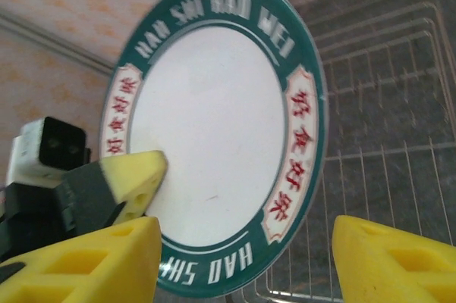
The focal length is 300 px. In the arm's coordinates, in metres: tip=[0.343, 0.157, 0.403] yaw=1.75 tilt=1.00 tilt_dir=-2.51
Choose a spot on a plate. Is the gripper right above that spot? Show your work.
Plate: pixel (218, 83)
Spot straight below the gripper: (299, 233)
Gap right in the image: about -0.045 m
Gap up in the image: about 0.085 m
Image right, in the arm's axes = (cos(yaw), sin(yaw)) = (cos(1.75), sin(1.75)) = (-0.178, 0.984)
Image up, in the arm's axes = (-sin(yaw), cos(yaw)) = (-0.984, -0.178)
Move = gap right * image right + gap up * image up = -0.045 * (-0.178, 0.984) + 0.085 * (-0.984, -0.178) = (-0.076, -0.059) m
Target = tip + move = (0.343, 0.157) + (-0.076, -0.059) = (0.267, 0.098) m
Distance to move = sqrt((-0.076)^2 + (-0.059)^2) = 0.096 m
Lined up (within 0.02 m)? 0.096 >= 0.02, so no
